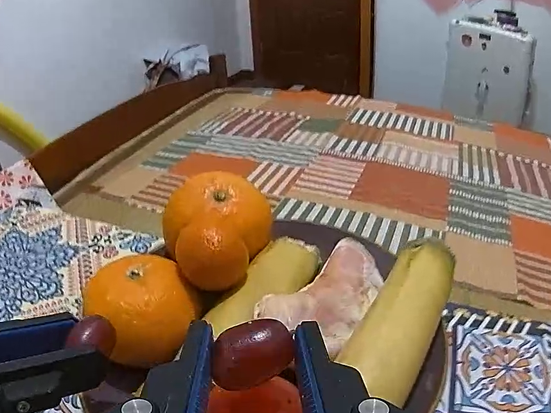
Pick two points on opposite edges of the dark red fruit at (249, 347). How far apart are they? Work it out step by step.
True size ≈ 1.9 cm
Opposite edges: (241, 323), (261, 382)
Size in the image = √((261 - 241)² + (382 - 323)²) = 62 px
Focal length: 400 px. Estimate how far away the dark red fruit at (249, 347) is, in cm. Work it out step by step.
Distance from the camera = focal length × true size / size in the image = 400 × 1.9 / 62 = 12.3 cm
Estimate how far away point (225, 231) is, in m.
0.195
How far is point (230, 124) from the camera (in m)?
1.039
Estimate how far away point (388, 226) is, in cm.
61.9
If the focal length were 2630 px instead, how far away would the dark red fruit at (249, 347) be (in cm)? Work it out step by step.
Distance from the camera = focal length × true size / size in the image = 2630 × 1.9 / 62 = 80.6 cm
